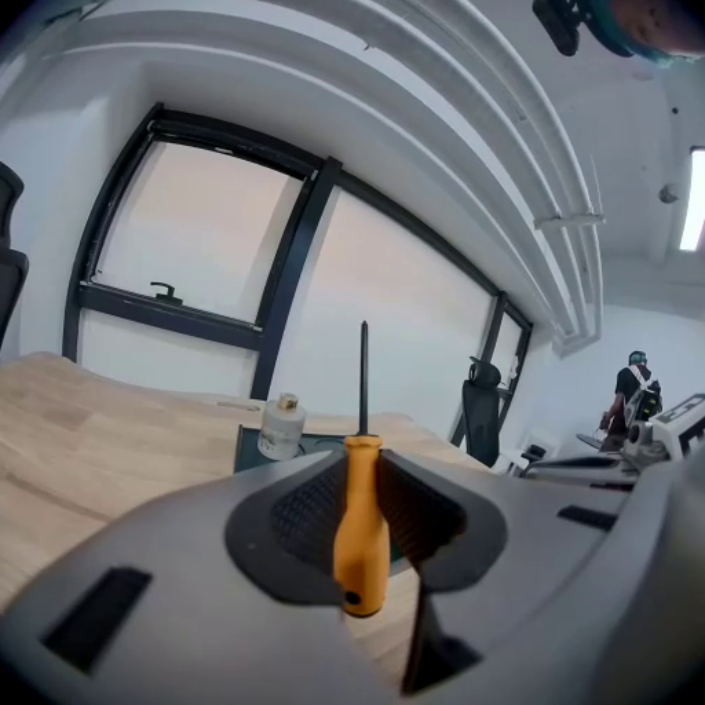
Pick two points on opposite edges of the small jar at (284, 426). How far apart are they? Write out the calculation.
Real size ≈ 6.0 cm
Edges: (261, 422), (302, 430)
Size in pixels = √((302 − 261)² + (430 − 422)²) = 42 px
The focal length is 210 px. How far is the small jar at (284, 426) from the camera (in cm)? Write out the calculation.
Depth = focal length × real size ÷ size in pixels = 210 × 6.0 ÷ 42 = 30.0 cm
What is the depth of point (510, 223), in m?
0.992
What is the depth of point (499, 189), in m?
0.786
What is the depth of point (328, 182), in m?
0.747
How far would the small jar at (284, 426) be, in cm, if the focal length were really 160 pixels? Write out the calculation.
Depth = focal length × real size ÷ size in pixels = 160 × 6.0 ÷ 42 = 22.9 cm
